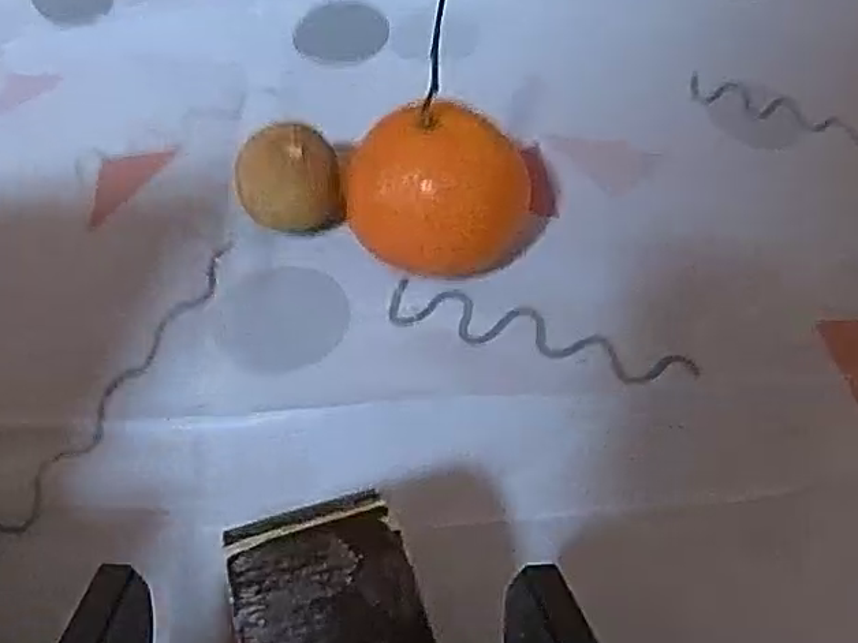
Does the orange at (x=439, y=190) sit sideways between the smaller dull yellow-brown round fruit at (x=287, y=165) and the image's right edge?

Yes.

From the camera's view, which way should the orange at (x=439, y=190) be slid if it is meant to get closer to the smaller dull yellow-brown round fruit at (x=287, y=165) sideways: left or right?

Left.

